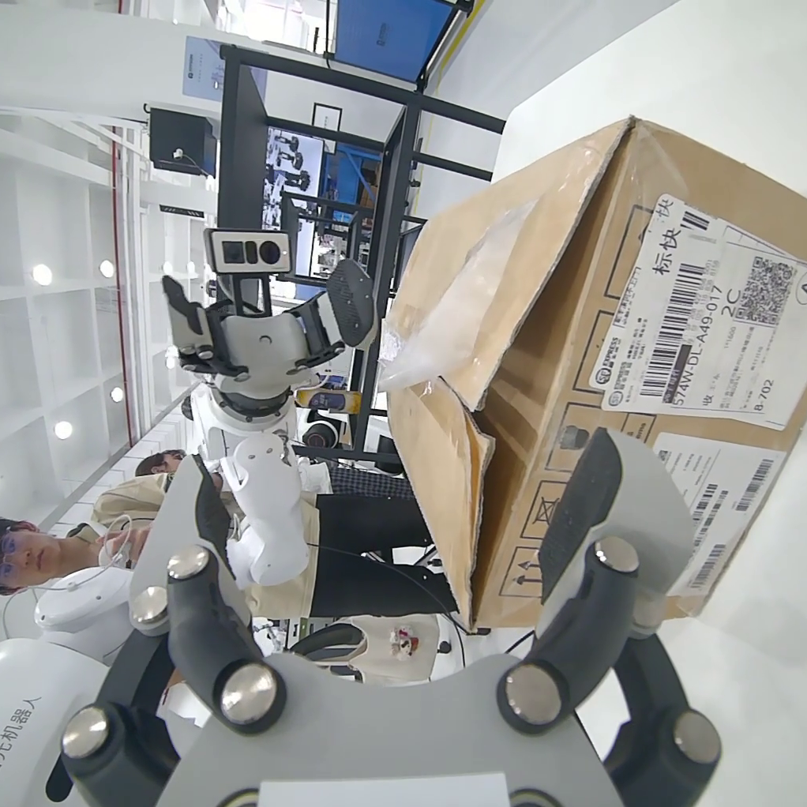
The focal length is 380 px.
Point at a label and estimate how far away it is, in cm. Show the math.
Location: (721, 325)
Endpoints: (684, 415), (757, 238)
Span in the image = √((757 − 684)² + (415 − 238)²) = 191 px
Real span ≈ 8.2 cm
Distance = focal length × real span ÷ span in the image = 380 × 8.2 ÷ 191 = 16.3 cm
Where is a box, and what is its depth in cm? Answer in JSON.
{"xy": [639, 285], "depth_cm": 14.8}
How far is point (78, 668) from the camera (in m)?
0.384
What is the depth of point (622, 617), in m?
0.067
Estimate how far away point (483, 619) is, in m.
0.206
